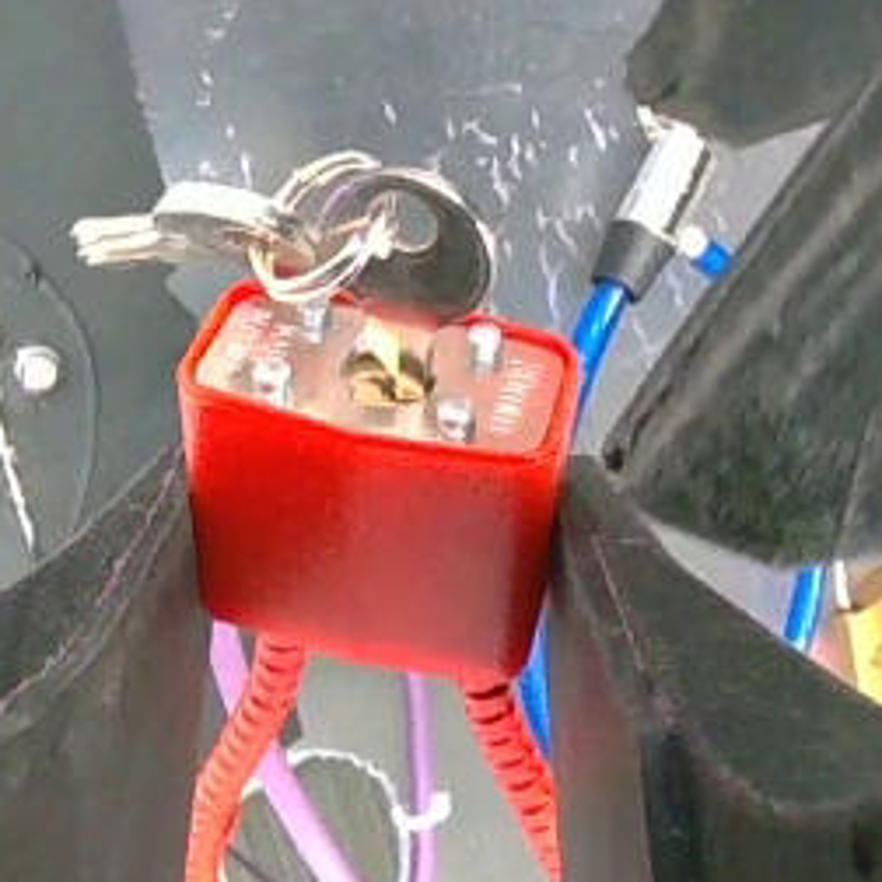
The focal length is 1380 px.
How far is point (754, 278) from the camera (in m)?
0.071
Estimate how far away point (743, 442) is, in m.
0.074
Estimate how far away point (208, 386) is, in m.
0.115
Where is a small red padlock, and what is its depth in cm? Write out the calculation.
Location: (372, 526)
Endpoints: (187, 450), (553, 514)
Size in the image = √((553 - 187)² + (514 - 450)²) = 372 px
Physical size ≈ 3.2 cm
Depth = focal length · physical size / size in the image = 1380 · 3.2 / 372 = 11.9 cm
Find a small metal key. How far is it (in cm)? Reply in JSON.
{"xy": [222, 222], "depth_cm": 11.7}
